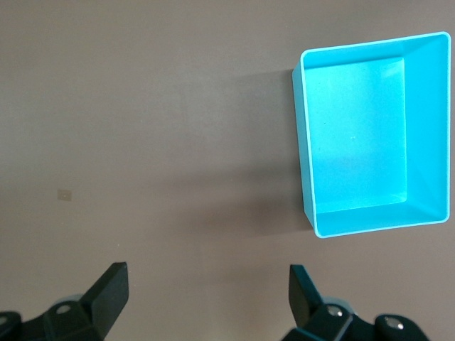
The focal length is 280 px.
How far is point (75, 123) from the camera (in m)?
0.55
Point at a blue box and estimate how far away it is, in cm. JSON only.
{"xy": [372, 99], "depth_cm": 55.2}
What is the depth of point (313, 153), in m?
0.57
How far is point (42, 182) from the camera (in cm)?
56.2
